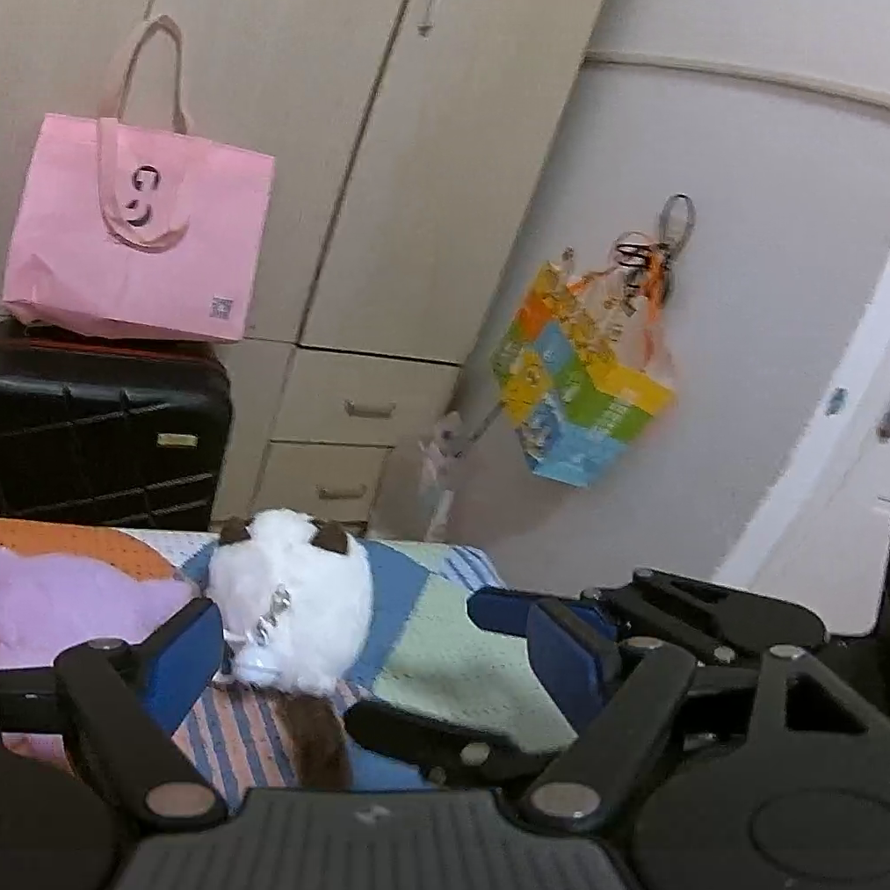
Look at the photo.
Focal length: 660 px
How wide does the hand have to open to take the white plush toy?

Around 7.4 cm.

Camera-to-white plush toy range?

Around 26.9 cm.

